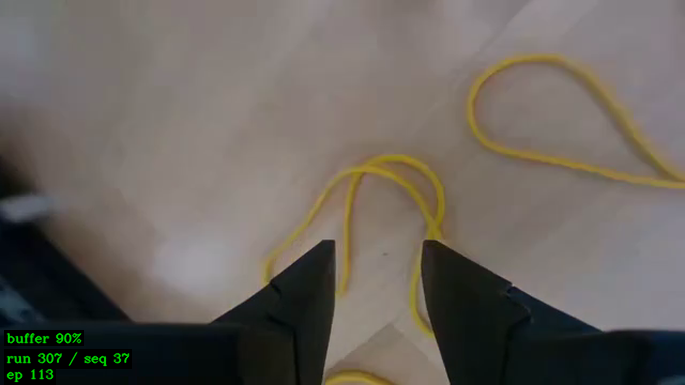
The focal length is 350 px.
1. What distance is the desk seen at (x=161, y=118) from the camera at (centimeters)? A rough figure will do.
14 centimetres
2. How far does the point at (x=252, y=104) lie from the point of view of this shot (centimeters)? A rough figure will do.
13 centimetres
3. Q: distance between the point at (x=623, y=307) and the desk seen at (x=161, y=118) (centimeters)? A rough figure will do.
18 centimetres
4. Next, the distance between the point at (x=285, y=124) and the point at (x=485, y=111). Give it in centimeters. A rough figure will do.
7 centimetres
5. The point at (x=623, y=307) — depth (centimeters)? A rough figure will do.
11 centimetres
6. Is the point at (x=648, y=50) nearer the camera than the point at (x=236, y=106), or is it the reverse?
The point at (x=648, y=50)
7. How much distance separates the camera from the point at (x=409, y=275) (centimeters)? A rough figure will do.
13 centimetres
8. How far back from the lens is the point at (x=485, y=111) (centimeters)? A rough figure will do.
11 centimetres
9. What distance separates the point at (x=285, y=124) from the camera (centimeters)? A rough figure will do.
13 centimetres
